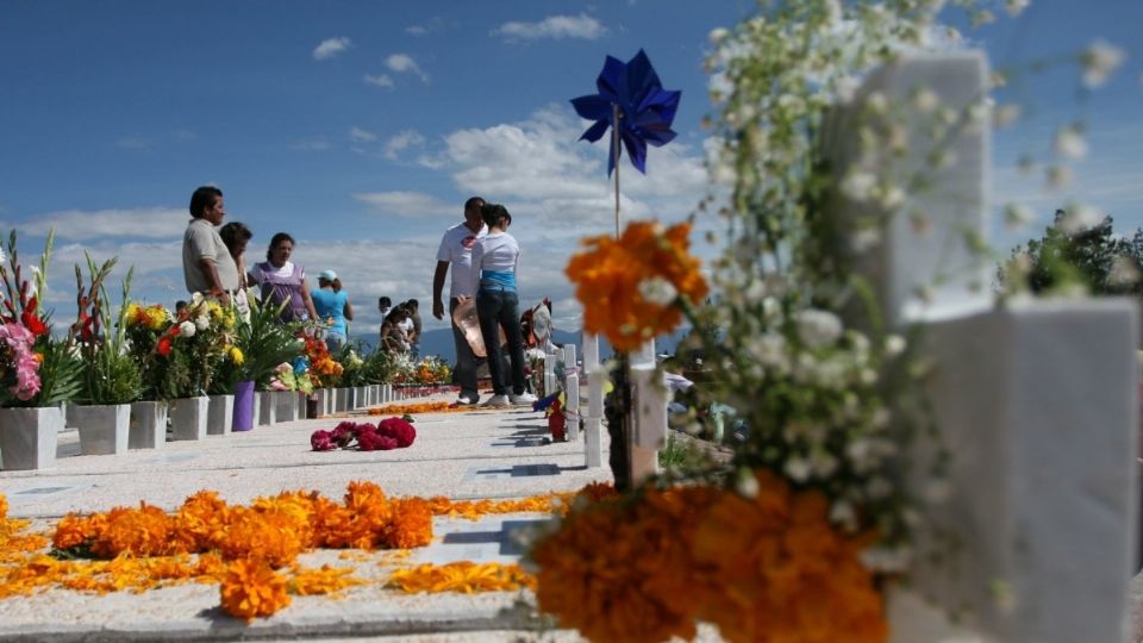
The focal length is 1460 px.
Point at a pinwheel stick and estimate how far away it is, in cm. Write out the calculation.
Location: (617, 156)
Endpoints: (614, 104), (617, 238)
Size in pixels = √((617 − 614)² + (238 − 104)²) = 134 px
Physical size ≈ 19.1 cm
Depth = focal length × physical size ÷ size in pixels = 1460 × 19.1 ÷ 134 = 208.1 cm
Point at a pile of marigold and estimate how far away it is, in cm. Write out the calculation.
Location: (636, 282)
Endpoints: (584, 313), (689, 245)
Size in pixels = √((689 − 584)² + (313 − 245)²) = 125 px
Physical size ≈ 10.9 cm
Depth = focal length × physical size ÷ size in pixels = 1460 × 10.9 ÷ 125 = 127.3 cm
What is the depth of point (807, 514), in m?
1.162
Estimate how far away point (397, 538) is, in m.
1.861
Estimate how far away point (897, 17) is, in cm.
125.4
